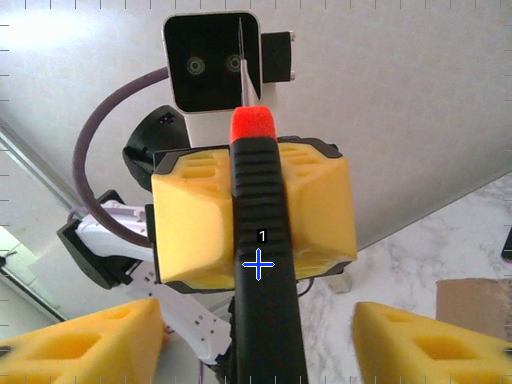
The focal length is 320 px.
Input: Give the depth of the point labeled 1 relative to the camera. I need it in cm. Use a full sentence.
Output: The distance from the camera to the point labeled 1 is 7.0 cm.
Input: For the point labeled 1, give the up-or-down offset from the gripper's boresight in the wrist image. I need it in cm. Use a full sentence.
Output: In the end effector's frame, the point labeled 1's up/down displacement from the approach line is 2.8 cm up.
